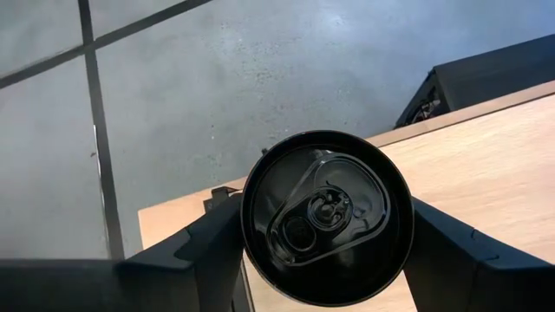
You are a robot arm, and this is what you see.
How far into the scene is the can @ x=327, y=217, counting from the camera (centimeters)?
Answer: 9.3cm or so.
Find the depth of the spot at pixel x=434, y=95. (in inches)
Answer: 29.0in, roughly.
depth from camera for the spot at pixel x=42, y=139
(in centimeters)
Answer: About 138.7cm.
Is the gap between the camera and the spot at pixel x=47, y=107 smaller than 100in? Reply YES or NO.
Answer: YES
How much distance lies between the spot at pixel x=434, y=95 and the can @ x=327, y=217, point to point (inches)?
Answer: roughly 30.5in
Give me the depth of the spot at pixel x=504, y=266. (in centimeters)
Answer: I'd say 5.6cm.
